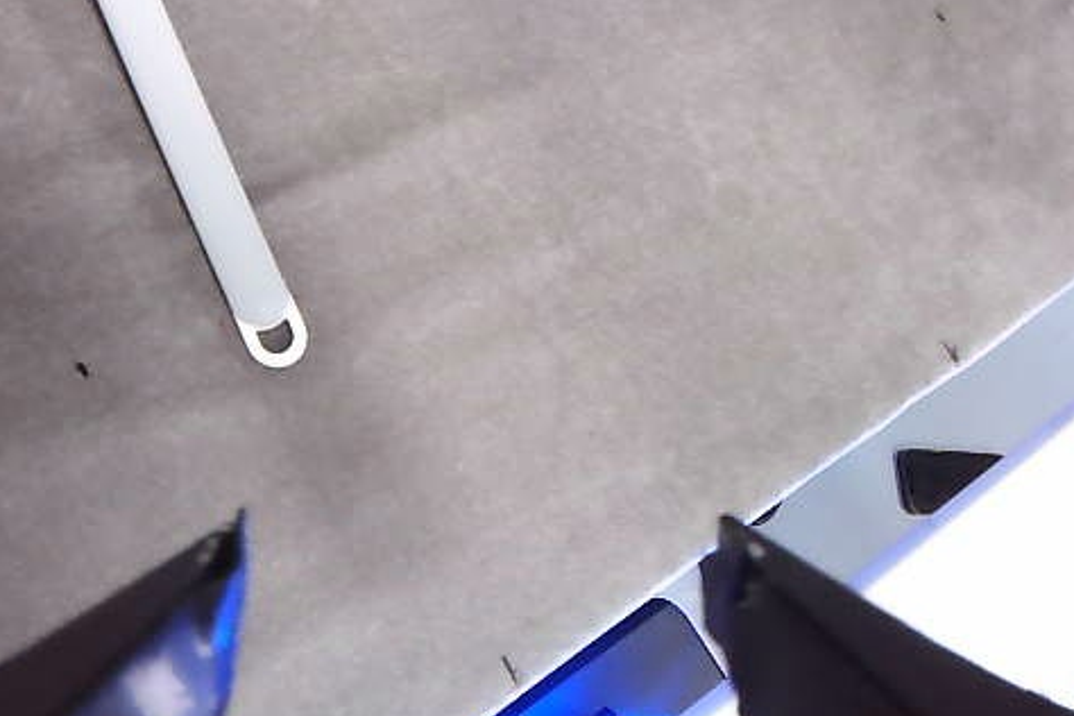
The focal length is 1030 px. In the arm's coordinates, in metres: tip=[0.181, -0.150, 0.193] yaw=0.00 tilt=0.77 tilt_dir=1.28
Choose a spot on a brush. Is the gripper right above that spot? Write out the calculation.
Brush: at (171, 82)
Where the gripper would land: (309, 665)
Error right in the picture ≈ -0.057 m
Error up in the picture ≈ 0.173 m
Picture right, in the arm's axes = (cos(yaw), sin(yaw)) = (cos(0.00), sin(0.00)) = (1.000, 0.000)
Picture up, in the arm's axes = (-sin(yaw), cos(yaw)) = (0.000, 1.000)
Move = error right · picture right + error up · picture up = -0.057 · (1.000, 0.000) + 0.173 · (0.000, 1.000) = (-0.057, 0.173) m
Goal = tip + move = (0.181, -0.150) + (-0.057, 0.173) = (0.124, 0.023) m
Length of the move = √((-0.057)² + 0.173²) = 0.182 m
Lined up (within 0.02 m)? 0.182 ≥ 0.02, so no
